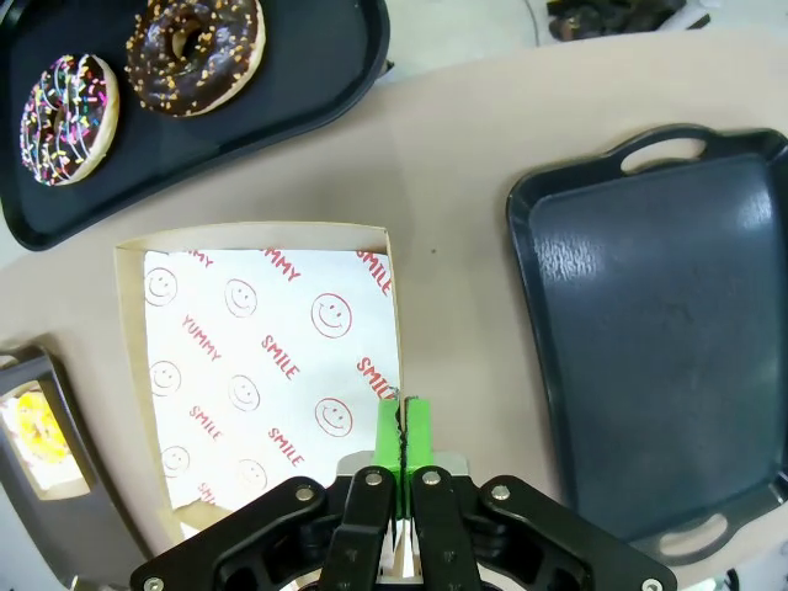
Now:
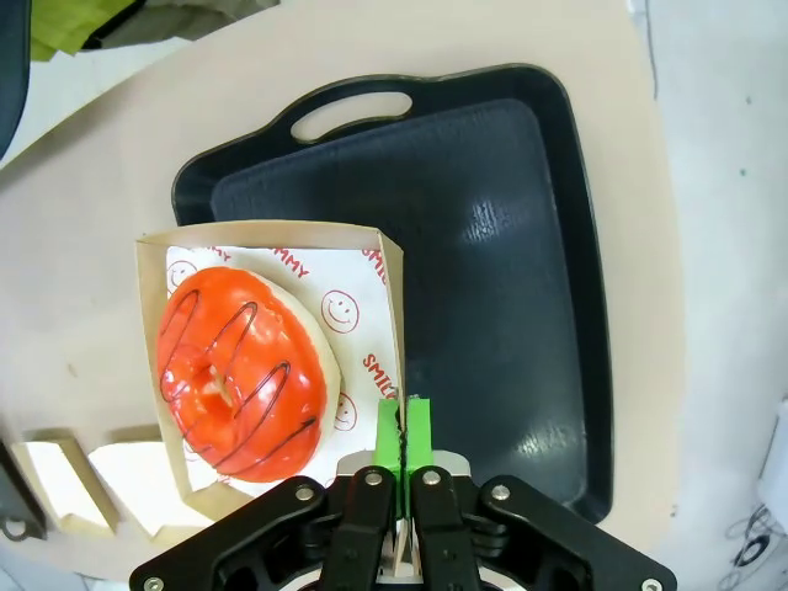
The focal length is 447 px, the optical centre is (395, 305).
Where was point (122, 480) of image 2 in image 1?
hidden
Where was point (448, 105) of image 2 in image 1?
[721, 155]
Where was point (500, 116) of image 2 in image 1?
[748, 167]
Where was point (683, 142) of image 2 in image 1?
hidden
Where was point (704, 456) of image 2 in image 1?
hidden
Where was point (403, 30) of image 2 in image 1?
[682, 87]
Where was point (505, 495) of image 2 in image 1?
on the gripper
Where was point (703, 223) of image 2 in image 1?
hidden
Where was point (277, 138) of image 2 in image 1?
[610, 166]
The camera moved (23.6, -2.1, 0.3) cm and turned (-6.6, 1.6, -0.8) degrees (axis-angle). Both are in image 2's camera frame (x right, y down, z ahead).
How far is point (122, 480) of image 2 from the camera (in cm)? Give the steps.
Same point in image 1: hidden, so can't triangulate
Depth ≈ 39.0 cm
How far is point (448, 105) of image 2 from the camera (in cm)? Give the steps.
Same point in image 1: (721, 155)
Lens distortion: too large to triangulate
Depth ≈ 28.3 cm
